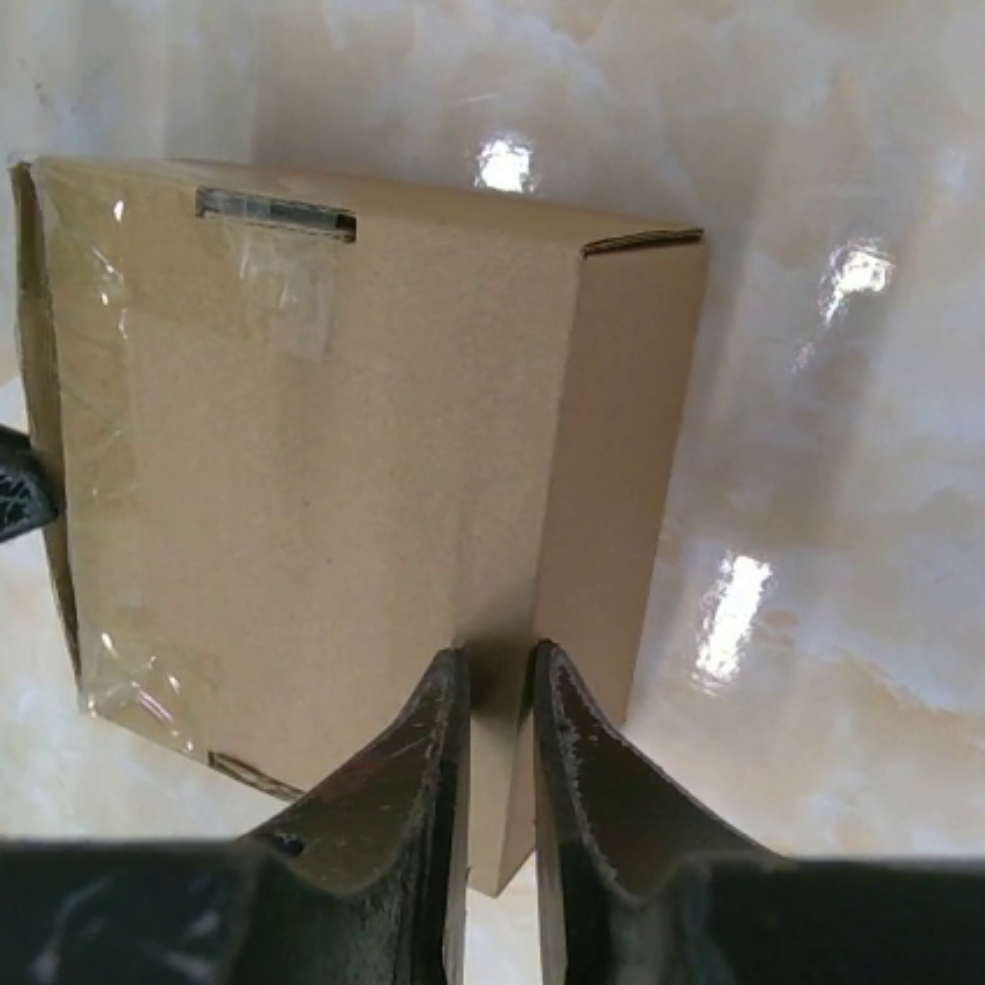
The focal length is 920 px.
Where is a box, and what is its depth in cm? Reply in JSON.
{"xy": [355, 420], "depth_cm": 14.0}
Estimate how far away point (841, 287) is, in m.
0.161
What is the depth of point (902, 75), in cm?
14.7
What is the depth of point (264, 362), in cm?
14.4
